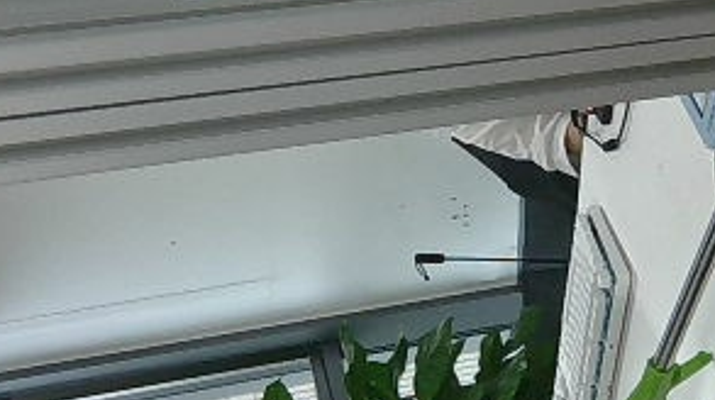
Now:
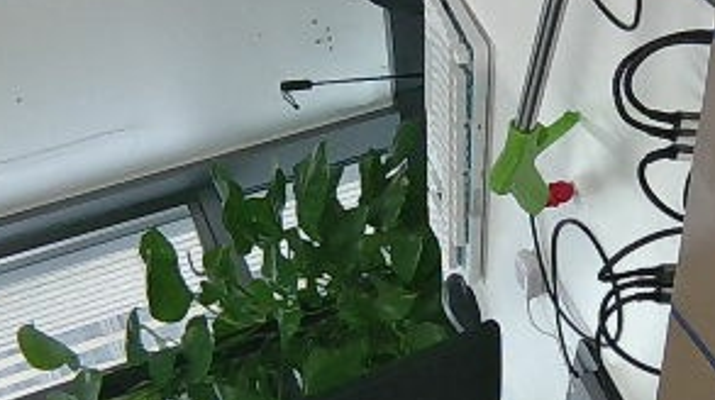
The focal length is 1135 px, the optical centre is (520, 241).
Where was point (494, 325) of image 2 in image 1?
out of view
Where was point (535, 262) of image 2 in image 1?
out of view
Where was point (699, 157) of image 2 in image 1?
out of view
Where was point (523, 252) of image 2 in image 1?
out of view
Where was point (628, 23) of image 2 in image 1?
out of view
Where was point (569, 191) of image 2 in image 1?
out of view
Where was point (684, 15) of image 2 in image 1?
out of view
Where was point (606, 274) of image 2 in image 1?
out of view
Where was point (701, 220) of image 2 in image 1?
out of view
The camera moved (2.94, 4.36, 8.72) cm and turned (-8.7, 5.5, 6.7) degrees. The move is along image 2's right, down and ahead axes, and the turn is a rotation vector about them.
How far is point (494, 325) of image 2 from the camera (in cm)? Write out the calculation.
In image 1: out of view, so can't triangulate
Estimated depth ≈ 102.3 cm
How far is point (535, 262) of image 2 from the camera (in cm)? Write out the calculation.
In image 1: out of view, so can't triangulate
Estimated depth ≈ 129.6 cm
